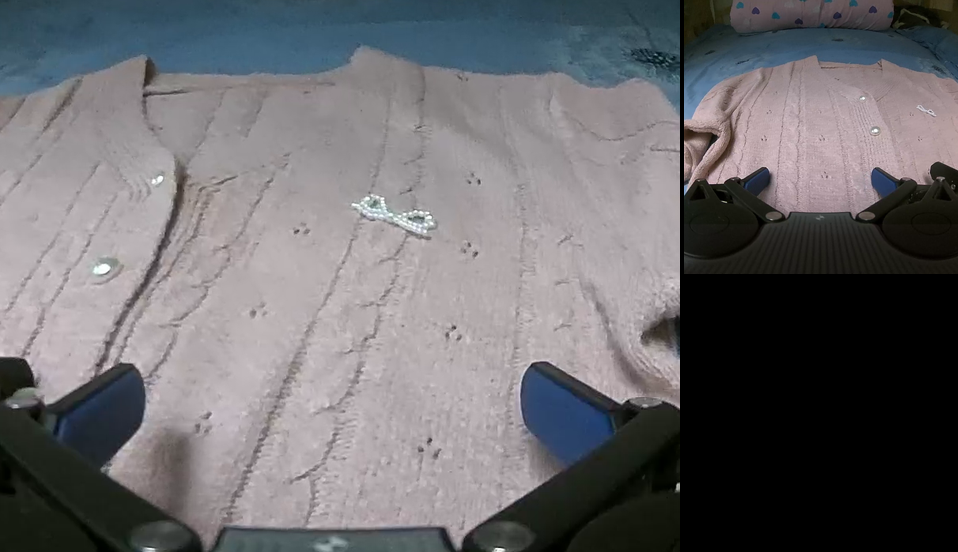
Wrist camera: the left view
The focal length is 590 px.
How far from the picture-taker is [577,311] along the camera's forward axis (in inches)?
7.73

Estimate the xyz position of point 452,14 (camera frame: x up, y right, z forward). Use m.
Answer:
(0.238, 0.104, 0.493)

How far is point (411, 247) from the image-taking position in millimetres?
231

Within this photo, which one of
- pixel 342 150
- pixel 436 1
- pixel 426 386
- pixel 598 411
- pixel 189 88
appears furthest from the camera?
pixel 436 1

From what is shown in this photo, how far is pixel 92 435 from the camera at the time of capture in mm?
105

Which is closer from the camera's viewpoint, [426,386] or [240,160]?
[426,386]

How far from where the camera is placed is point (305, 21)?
1.675 ft

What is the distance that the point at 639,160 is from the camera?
23.8cm

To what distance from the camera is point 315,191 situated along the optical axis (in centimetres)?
26.7

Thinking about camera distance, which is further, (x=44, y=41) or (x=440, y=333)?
(x=44, y=41)

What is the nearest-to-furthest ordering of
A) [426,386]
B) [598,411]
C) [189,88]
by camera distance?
[598,411], [426,386], [189,88]

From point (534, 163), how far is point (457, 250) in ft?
0.24

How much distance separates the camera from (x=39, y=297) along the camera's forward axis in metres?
0.22

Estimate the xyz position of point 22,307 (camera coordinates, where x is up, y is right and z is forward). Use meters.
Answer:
(-0.015, -0.131, 0.218)

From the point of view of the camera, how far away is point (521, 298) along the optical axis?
0.21 m

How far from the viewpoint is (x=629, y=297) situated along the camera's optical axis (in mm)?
181

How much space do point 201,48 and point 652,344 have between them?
0.42 meters

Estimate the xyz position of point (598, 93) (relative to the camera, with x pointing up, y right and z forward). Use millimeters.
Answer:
(100, 146, 295)

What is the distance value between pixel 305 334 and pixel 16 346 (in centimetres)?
11.3

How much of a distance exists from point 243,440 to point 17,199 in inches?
8.12

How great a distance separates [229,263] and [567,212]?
142 millimetres

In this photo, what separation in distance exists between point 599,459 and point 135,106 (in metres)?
0.36

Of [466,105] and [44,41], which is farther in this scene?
[44,41]
